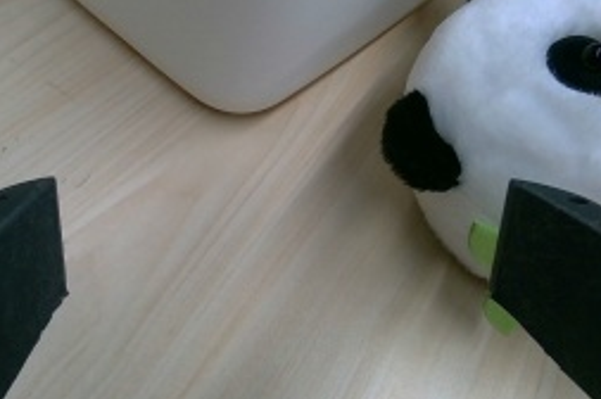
- A cursor meant for the black ear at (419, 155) was placed on the plush by mistake. Which direction, as seen in this photo, corrects it: left or right?
A. left
B. right
- A. left
- Someone behind the camera has a finger on the plush. Should I tell them to slide it left or right to reach the black ear?
A. right
B. left
- B. left
